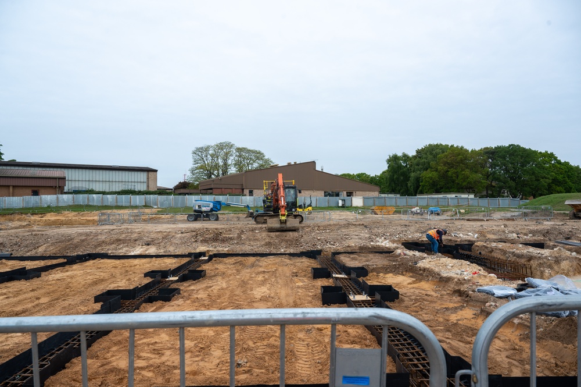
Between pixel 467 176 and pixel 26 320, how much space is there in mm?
58302

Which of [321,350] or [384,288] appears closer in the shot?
[321,350]

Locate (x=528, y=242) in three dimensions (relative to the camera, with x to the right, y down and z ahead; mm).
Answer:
(10860, 2228, 14852)

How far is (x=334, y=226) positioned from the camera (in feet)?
67.3

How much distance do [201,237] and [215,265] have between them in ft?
21.8

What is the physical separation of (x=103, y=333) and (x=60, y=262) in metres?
8.39

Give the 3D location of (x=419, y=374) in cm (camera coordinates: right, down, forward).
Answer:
(160, 225, 405)

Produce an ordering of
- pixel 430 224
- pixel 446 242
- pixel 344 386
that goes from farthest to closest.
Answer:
pixel 430 224, pixel 446 242, pixel 344 386

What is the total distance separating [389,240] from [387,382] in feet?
46.5

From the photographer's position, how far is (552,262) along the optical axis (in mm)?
9969

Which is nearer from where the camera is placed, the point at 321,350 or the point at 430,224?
the point at 321,350

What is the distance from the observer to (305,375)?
4.11 meters

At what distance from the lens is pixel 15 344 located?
506 cm

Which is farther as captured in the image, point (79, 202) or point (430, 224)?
point (79, 202)

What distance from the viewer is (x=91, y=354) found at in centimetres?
473

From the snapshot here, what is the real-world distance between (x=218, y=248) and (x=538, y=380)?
45.6 feet

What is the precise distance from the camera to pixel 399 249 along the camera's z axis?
1384 cm

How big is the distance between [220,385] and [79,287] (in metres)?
6.74

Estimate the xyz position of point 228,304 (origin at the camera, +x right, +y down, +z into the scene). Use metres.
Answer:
(-1.32, 2.35, 6.88)

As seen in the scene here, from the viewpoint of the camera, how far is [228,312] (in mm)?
1867

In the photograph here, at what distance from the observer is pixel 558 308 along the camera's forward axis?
6.68ft

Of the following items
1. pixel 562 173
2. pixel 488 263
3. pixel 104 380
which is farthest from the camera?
pixel 562 173

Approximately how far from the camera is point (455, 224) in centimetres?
2145
